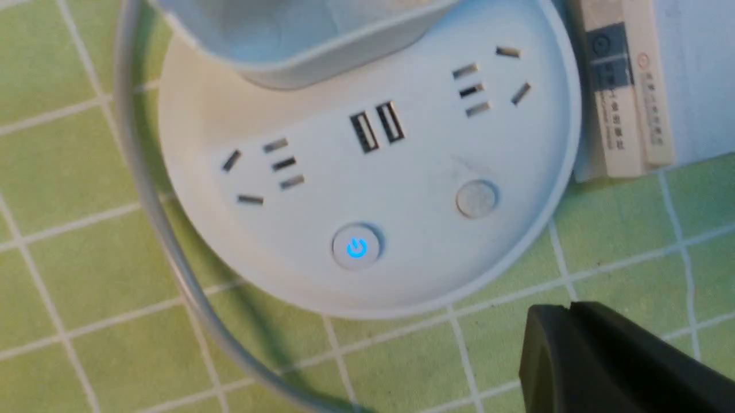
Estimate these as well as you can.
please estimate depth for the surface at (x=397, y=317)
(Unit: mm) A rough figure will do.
185 mm
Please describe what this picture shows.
A white round device with two buttons and several slots rests on a green surface with a grid of pale lines, with a grey cable on the left and part of a dark object at the lower right.
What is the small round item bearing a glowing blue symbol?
A power button
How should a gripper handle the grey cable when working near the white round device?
It should move around the cable without snagging or pulling it.
